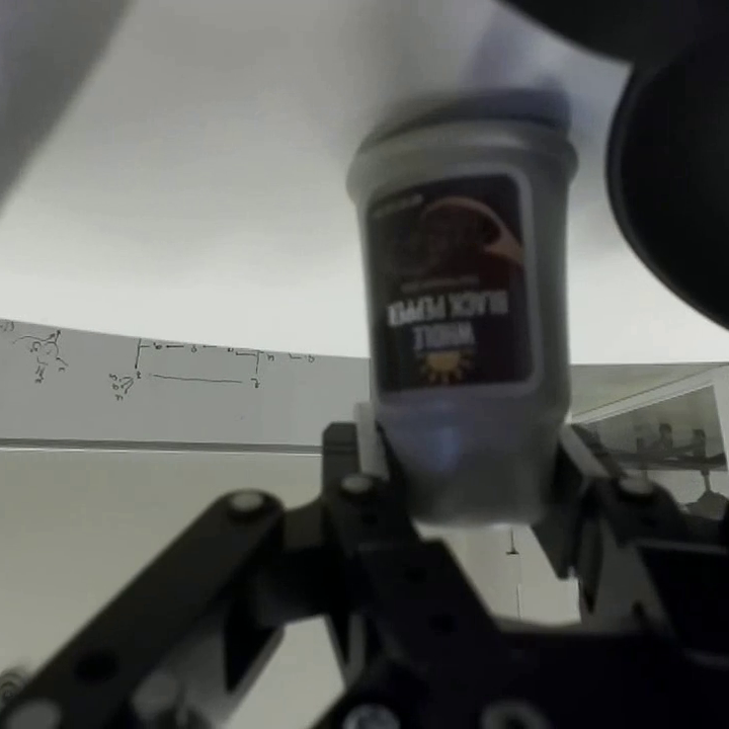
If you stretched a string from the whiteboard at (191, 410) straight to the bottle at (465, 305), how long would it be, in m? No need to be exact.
Looks like 1.27 meters.
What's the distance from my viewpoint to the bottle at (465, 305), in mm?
135 millimeters.
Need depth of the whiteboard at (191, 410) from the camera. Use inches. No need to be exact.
Its depth is about 54 inches.
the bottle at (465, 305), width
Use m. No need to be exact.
About 0.04 meters across.
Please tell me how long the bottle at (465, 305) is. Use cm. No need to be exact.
My estimate is 8 centimeters.
